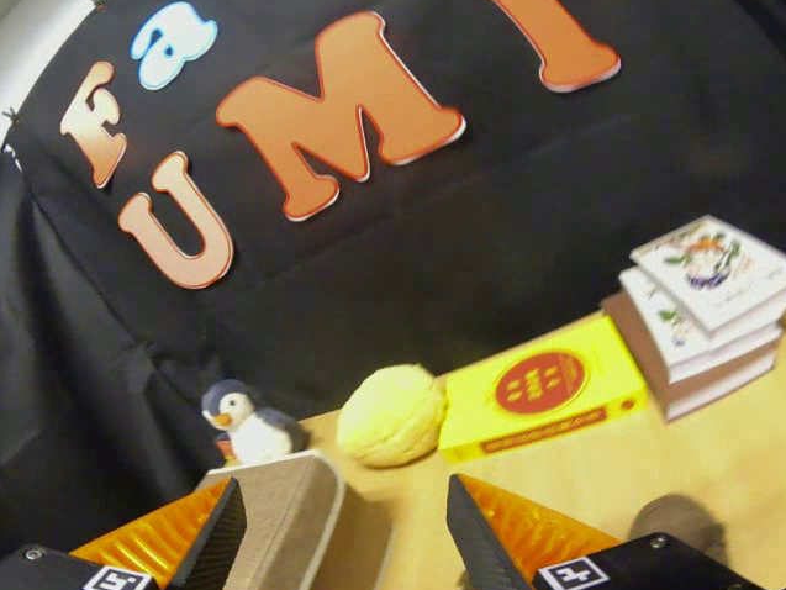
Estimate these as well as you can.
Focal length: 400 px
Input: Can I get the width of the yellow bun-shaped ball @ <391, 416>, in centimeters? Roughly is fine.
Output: 14 cm
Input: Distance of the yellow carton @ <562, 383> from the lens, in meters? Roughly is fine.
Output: 0.44 m
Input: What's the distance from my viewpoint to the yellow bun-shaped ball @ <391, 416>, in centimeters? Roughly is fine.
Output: 50 cm
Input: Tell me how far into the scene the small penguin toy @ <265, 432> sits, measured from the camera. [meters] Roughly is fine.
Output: 0.67 m
